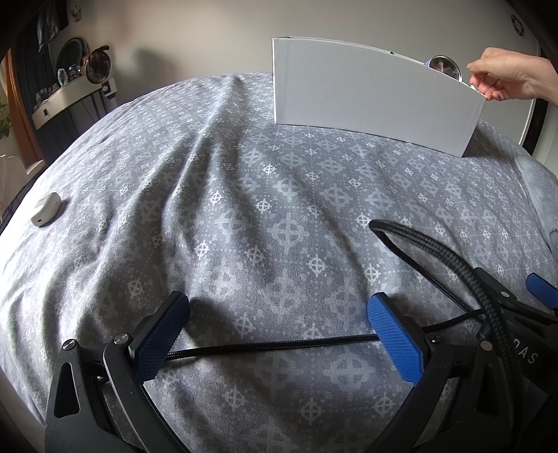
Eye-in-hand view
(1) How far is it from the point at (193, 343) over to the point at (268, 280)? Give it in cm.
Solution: About 5.2 centimetres
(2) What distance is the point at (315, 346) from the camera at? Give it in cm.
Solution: About 8.8 centimetres
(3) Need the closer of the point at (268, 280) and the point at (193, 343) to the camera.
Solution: The point at (193, 343)
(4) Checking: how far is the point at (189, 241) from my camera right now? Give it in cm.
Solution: About 12.5 centimetres
